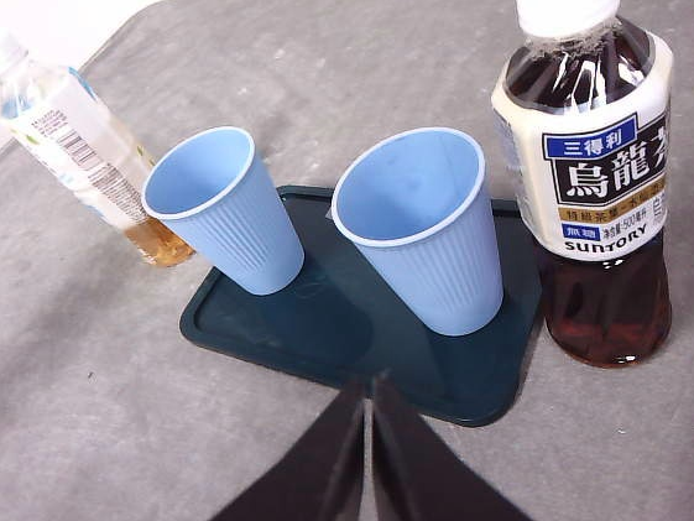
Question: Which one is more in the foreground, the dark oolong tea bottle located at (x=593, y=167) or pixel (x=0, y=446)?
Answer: The dark oolong tea bottle located at (x=593, y=167)

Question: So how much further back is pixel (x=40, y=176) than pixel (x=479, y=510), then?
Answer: 60.7 centimeters

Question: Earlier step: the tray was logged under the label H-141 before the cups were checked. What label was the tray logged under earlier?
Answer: H-141

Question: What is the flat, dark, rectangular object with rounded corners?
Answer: A tray

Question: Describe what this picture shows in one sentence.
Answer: Two light blue cups stand on a dark tray on a grey surface, with a drink bottle on either side and the dark tips of a gripper at the bottom edge.

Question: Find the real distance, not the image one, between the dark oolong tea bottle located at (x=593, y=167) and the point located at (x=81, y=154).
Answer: 33.2 centimeters

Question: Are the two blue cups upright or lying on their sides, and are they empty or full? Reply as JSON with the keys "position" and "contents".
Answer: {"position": "upright", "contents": "empty"}

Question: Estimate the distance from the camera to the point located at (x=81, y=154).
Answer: 38.6 centimeters

